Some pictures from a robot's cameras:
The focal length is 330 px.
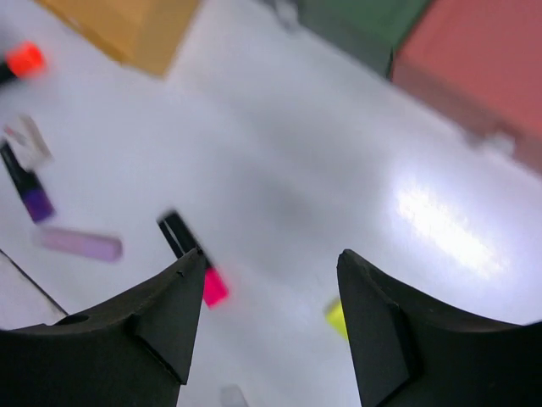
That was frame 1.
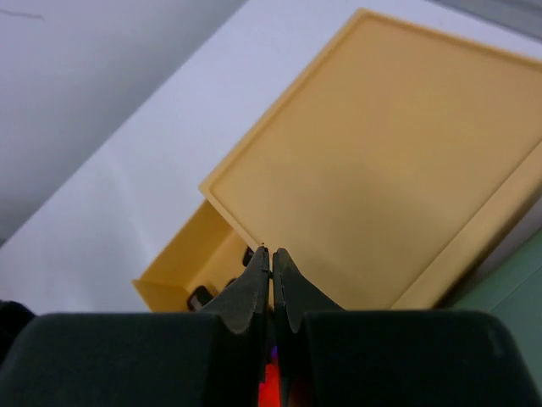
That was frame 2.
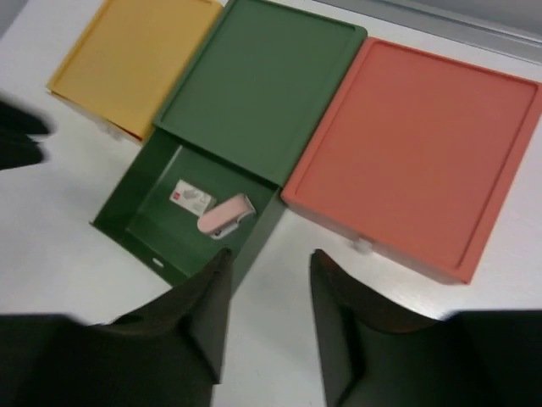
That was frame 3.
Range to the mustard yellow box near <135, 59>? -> ~431 mm
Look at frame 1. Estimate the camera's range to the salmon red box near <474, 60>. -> ~204 mm
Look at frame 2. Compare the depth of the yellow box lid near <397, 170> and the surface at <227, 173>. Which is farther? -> The surface at <227, 173>
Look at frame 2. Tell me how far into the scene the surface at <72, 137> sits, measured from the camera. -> ~545 mm
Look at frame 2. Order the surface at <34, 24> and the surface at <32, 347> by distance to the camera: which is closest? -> The surface at <32, 347>
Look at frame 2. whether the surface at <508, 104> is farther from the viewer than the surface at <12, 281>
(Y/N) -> N
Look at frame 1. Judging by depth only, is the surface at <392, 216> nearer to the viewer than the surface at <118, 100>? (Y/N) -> Y
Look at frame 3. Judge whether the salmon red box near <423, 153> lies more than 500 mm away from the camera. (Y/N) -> N
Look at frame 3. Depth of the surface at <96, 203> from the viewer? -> ~475 mm
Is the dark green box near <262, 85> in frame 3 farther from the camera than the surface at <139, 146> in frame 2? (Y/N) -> N
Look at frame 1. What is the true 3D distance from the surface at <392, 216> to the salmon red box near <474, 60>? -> ~135 mm
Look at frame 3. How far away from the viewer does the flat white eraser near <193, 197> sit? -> ~418 mm
